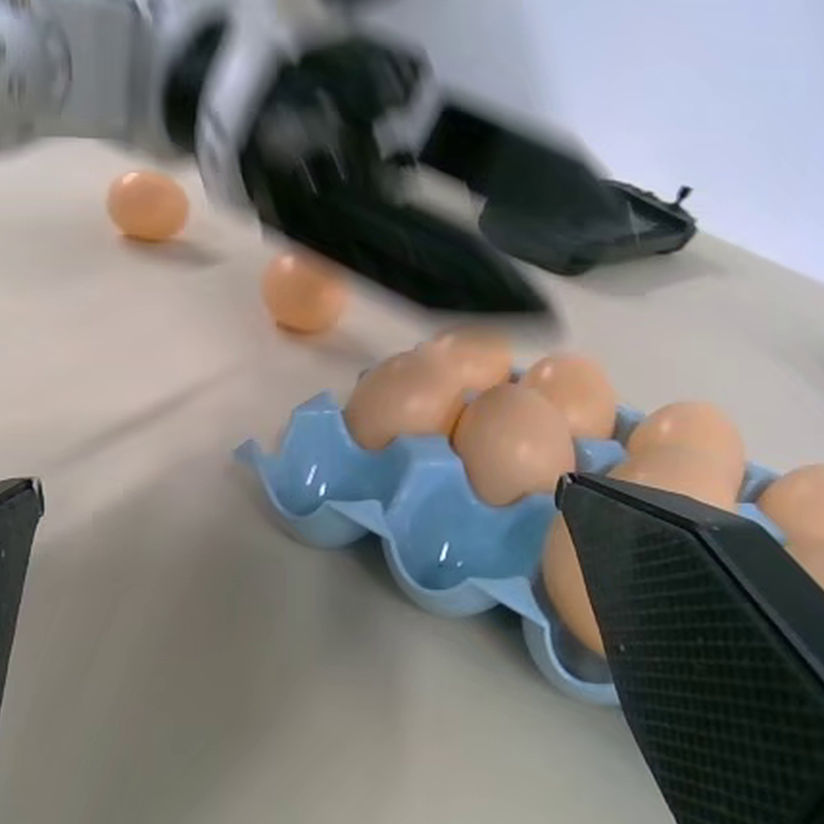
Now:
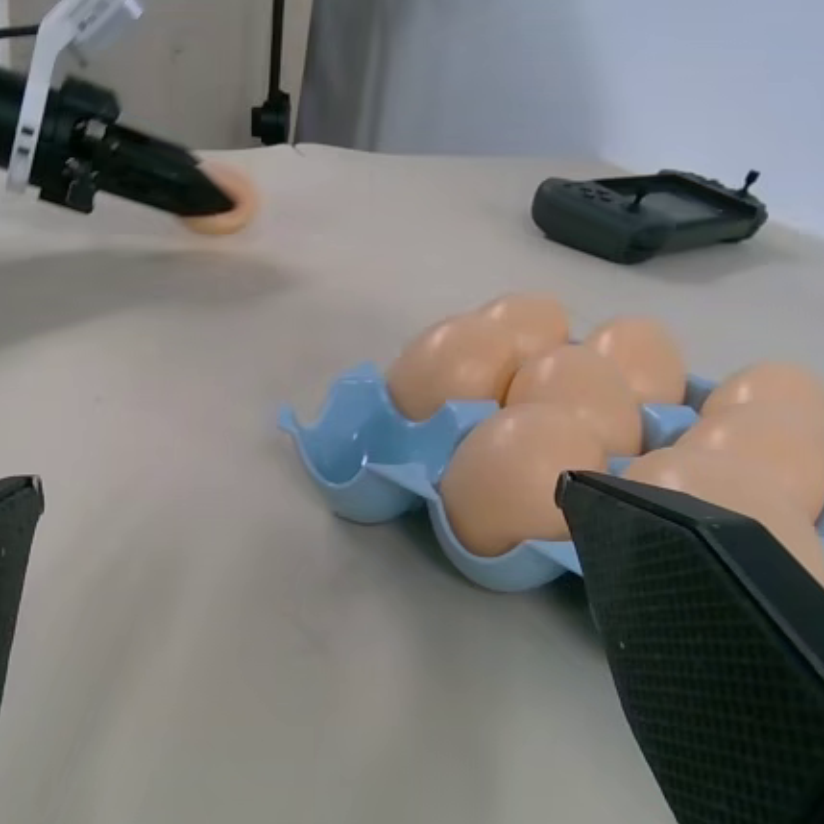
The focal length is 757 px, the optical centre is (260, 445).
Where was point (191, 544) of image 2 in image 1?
[151, 576]
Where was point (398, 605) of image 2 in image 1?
[349, 637]
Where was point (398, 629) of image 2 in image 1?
[349, 660]
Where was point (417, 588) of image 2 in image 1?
[367, 619]
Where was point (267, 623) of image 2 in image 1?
[226, 657]
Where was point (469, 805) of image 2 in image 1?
out of view
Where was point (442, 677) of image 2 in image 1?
[390, 708]
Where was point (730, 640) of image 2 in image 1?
on the gripper
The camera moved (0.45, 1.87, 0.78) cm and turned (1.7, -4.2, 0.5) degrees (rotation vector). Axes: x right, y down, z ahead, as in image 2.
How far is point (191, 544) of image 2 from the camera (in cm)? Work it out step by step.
Match in image 1: (151, 576)
Lens distortion: small
Corrected for the turn = (151, 576) rotated by (-1.7, 4.2, -0.5) degrees = (208, 599)
Disparity in y = 599 − 544 = 55 px
Pixels from centre = 599 − 445 = 154 px
Depth = (focal length × move down − pixels from centre × move ahead) / disparity = (757 × 1.87 − 154 × 0.78) / 55 = (1415.59 − 120.12) / 55 = 1295.47 / 55 = 23.6 cm
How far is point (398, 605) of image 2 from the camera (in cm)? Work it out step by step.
Match in image 1: (349, 637)
Lens distortion: small
Corrected for the turn = (349, 637) rotated by (-1.7, 4.2, -0.5) degrees = (409, 662)
Disparity in y = 662 − 605 = 57 px
Pixels from centre = 662 − 445 = 217 px
Depth = (focal length × move down − pixels from centre × move ahead) / disparity = (757 × 1.87 − 217 × 0.78) / 57 = (1415.59 − 169.26) / 57 = 1246.33 / 57 = 21.9 cm
